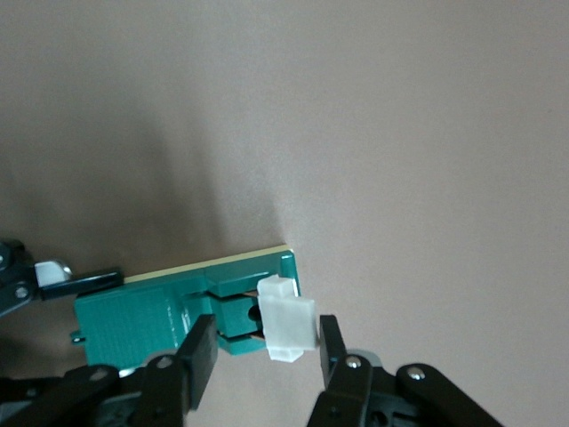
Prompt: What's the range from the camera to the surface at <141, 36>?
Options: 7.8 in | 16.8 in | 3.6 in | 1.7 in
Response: 7.8 in

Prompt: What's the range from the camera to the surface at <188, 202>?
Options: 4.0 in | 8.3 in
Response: 8.3 in

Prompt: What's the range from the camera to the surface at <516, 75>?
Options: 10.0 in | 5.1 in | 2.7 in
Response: 10.0 in

